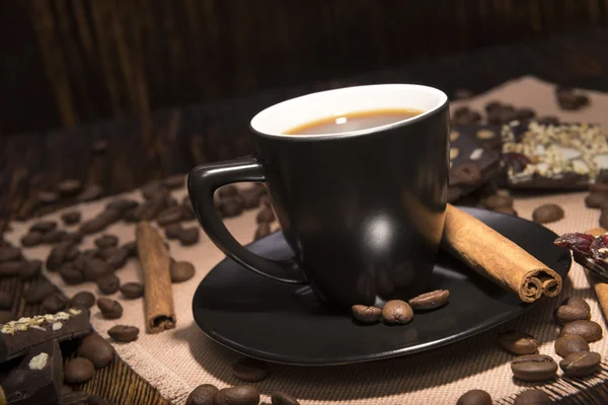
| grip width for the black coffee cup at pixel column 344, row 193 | 9 cm |
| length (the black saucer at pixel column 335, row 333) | 14 cm |
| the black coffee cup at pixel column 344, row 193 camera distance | 44 cm |
